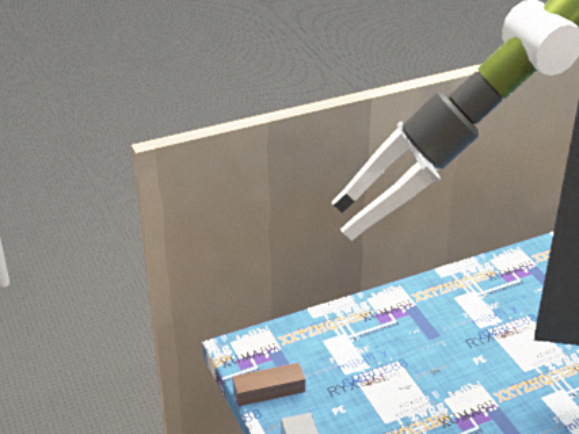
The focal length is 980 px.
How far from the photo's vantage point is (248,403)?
1.173 meters

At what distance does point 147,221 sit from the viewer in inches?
53.90

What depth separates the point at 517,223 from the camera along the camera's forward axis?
1706 mm

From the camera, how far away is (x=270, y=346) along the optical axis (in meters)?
1.250

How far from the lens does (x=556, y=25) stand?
3.154 ft

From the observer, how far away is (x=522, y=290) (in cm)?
133.1
